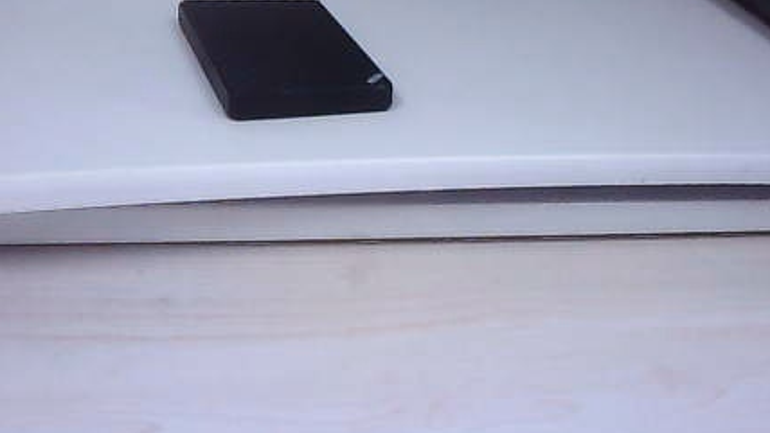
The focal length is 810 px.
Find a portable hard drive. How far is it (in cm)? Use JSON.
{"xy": [277, 58], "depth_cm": 39.8}
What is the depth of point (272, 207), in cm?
36.4
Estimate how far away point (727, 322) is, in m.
0.389
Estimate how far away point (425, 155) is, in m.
0.365
